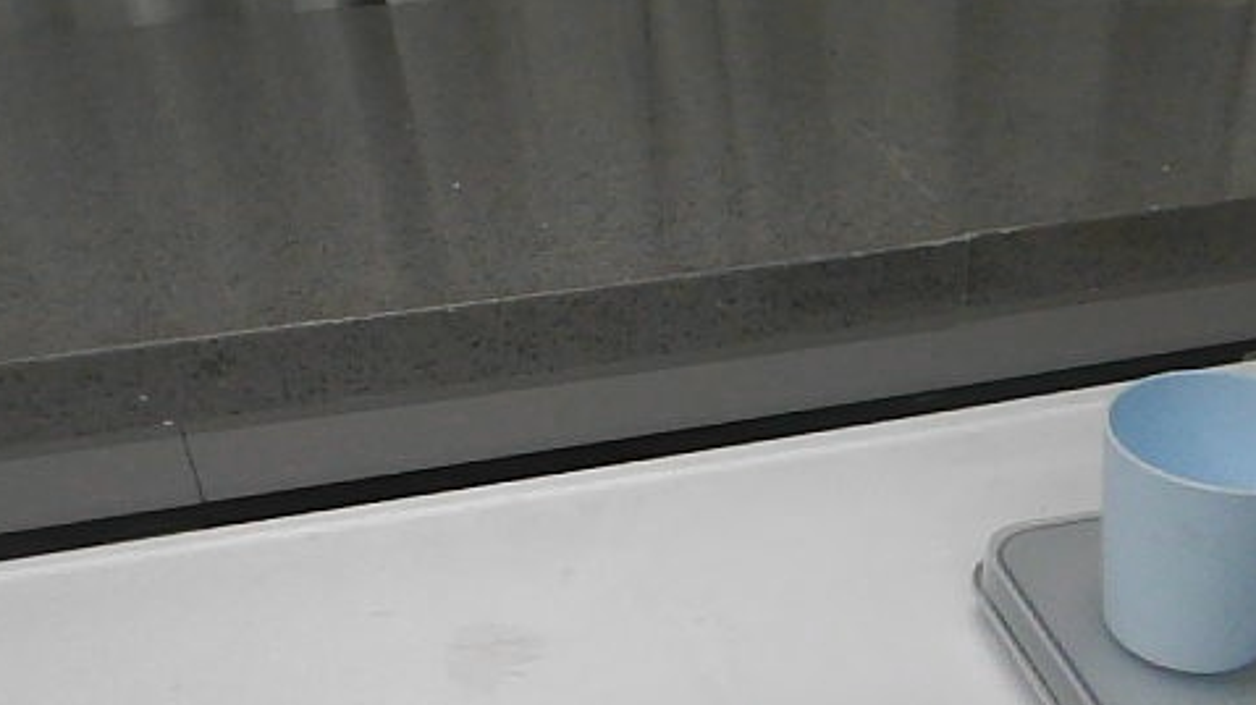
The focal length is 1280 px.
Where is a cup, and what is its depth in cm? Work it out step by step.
Position in the image: (1225, 462)
Edge pixels: (1196, 672), (1238, 377)
Size in the image = √((1238 − 1196)² + (672 − 377)²) = 298 px
Actual size ≈ 10.2 cm
Distance = focal length × actual size ÷ size in the image = 1280 × 10.2 ÷ 298 = 43.8 cm
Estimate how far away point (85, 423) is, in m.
0.564
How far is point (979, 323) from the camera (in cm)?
65.7
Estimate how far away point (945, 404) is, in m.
0.683
